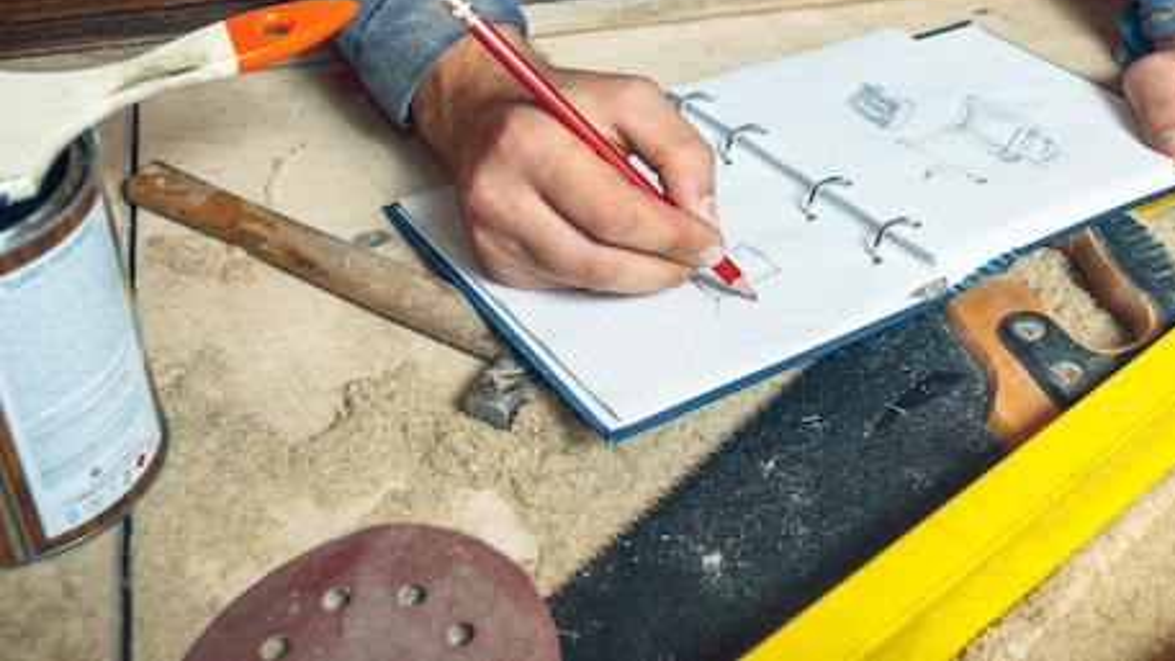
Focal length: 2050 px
Checking: how far is the open notebook near (836, 209) from my camera right now? Use a full sentence. The distance between the lens and the open notebook near (836, 209) is 39.2 inches.
Quick one: depth of the pencil near (566, 111)? Use a full sentence. The depth at the pencil near (566, 111) is 35.8 inches.
